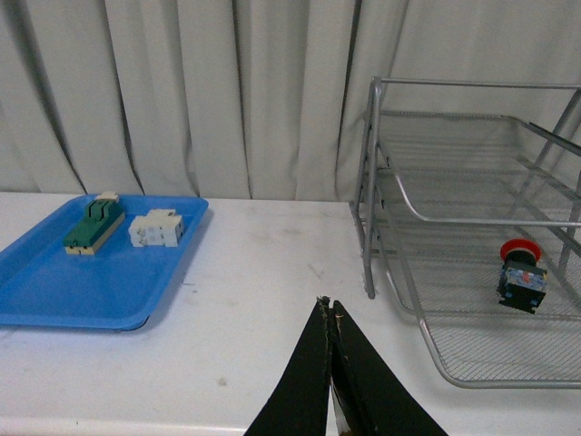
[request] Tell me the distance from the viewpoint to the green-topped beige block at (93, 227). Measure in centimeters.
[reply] 59.7
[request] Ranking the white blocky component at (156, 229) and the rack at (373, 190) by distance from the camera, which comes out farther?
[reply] white blocky component
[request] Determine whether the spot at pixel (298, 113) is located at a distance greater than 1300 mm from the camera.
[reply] No.
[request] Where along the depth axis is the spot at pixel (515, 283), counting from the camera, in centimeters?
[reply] 34.8
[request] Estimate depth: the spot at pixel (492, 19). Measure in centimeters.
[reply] 55.4
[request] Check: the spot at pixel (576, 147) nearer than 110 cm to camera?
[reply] Yes.
